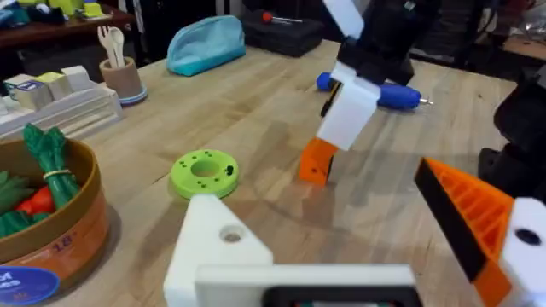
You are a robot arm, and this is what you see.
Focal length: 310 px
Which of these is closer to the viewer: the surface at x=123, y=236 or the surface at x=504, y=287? The surface at x=504, y=287.
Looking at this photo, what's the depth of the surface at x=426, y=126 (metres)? 0.571 m.
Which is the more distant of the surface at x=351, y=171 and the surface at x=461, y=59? The surface at x=461, y=59.
